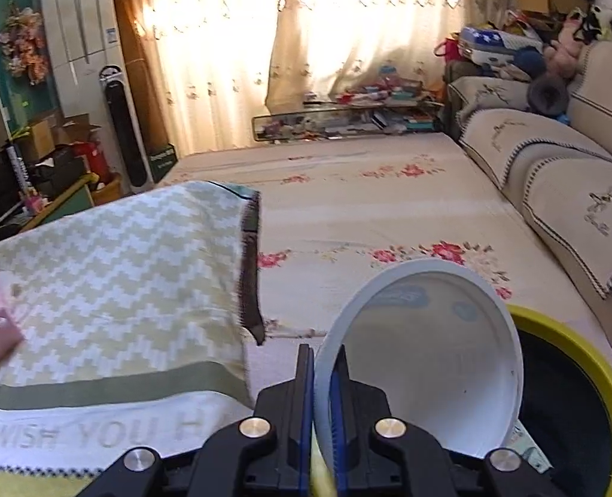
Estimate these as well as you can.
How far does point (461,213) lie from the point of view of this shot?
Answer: 132.5 centimetres, roughly.
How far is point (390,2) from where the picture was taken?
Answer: About 209.6 centimetres from the camera.
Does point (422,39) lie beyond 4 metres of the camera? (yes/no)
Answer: no
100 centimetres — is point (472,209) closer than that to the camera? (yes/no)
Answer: no
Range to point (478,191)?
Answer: About 147.2 centimetres from the camera.
